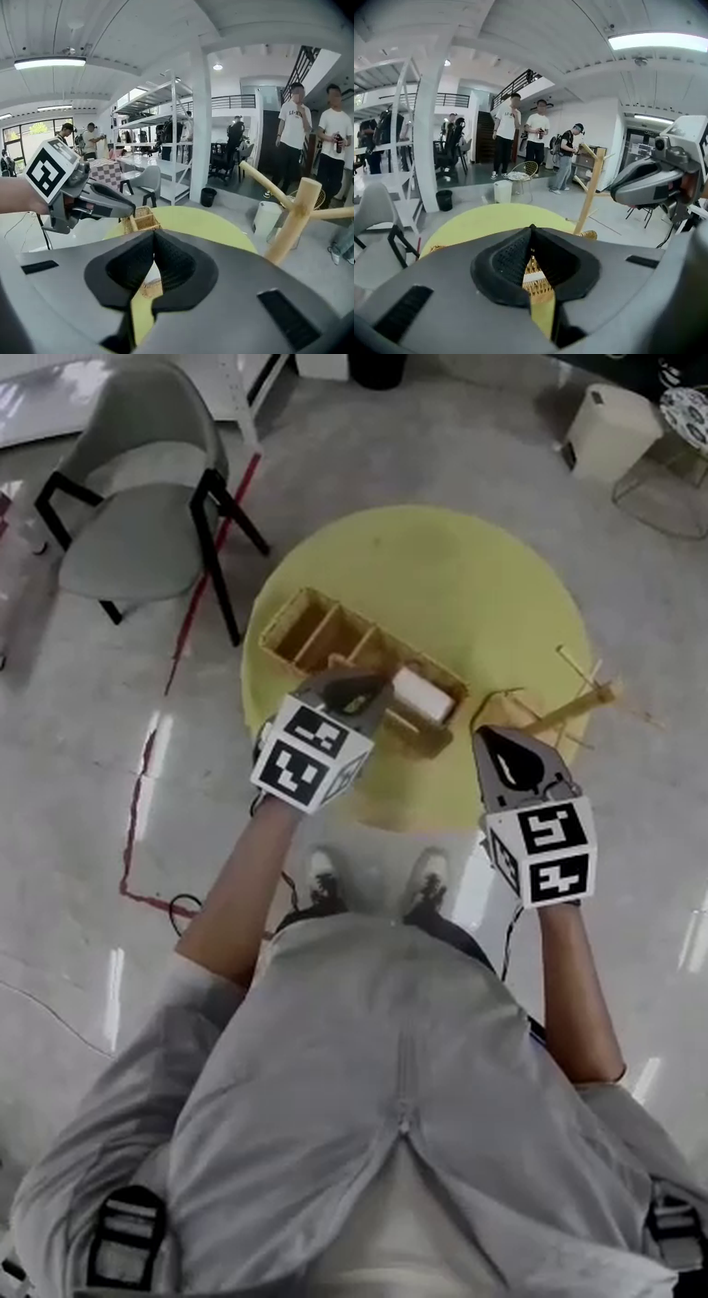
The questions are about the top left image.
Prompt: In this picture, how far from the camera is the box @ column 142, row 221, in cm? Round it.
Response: Roughly 39 centimetres from the viewpoint.

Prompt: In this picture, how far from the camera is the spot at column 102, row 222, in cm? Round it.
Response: Roughly 132 centimetres from the viewpoint.

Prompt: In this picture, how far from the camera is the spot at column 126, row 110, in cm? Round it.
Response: Roughly 220 centimetres from the viewpoint.

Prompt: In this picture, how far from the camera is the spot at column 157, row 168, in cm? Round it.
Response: Roughly 118 centimetres from the viewpoint.

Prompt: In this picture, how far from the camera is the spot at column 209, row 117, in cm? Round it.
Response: Roughly 162 centimetres from the viewpoint.

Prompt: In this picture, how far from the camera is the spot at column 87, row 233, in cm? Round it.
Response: Roughly 109 centimetres from the viewpoint.

